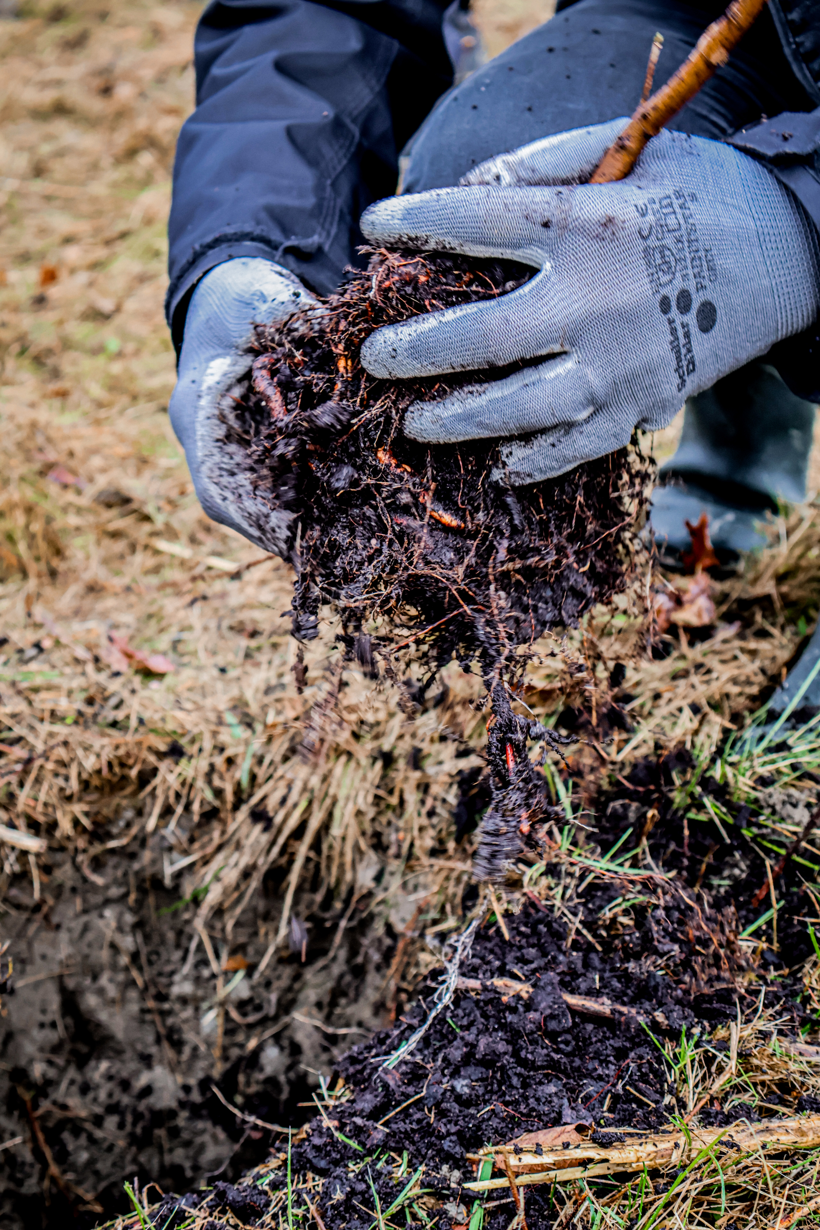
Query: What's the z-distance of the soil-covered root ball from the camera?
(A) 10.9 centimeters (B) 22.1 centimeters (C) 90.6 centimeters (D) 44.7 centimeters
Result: (D)
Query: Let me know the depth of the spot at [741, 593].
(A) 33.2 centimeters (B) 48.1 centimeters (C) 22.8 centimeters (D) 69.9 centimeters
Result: (D)
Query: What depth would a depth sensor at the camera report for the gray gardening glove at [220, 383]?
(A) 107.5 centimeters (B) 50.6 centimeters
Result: (B)
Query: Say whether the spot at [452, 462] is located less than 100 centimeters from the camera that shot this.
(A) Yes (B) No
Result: (A)
